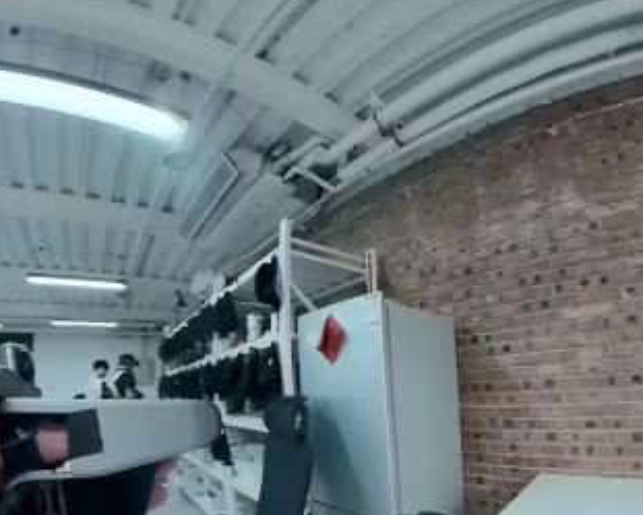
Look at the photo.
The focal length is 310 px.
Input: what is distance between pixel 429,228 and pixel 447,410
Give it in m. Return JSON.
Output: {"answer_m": 1.012}
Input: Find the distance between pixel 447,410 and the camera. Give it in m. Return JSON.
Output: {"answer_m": 1.159}
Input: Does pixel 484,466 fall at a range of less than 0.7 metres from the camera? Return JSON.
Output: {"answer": false}
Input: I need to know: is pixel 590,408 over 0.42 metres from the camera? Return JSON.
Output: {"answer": true}
